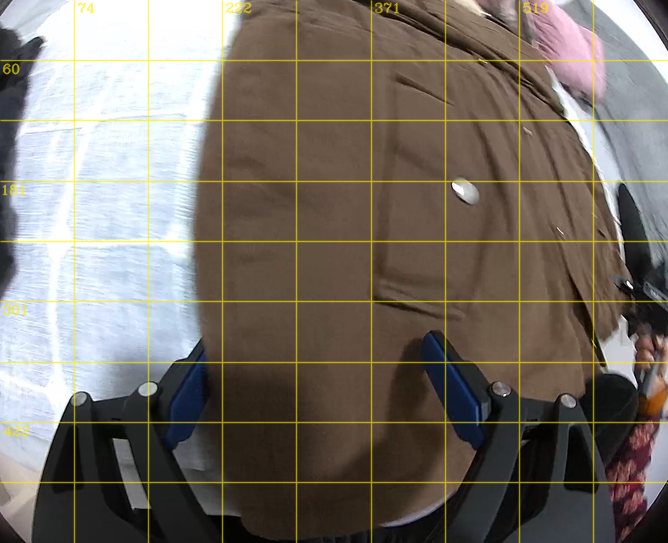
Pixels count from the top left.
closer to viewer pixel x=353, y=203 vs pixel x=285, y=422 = Pixel x=285, y=422.
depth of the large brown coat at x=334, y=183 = 118mm.
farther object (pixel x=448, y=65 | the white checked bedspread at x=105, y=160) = Pixel x=448, y=65.
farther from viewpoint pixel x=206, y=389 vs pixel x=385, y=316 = Pixel x=385, y=316.
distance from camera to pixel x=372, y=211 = 122mm.
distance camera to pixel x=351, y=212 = 119mm.
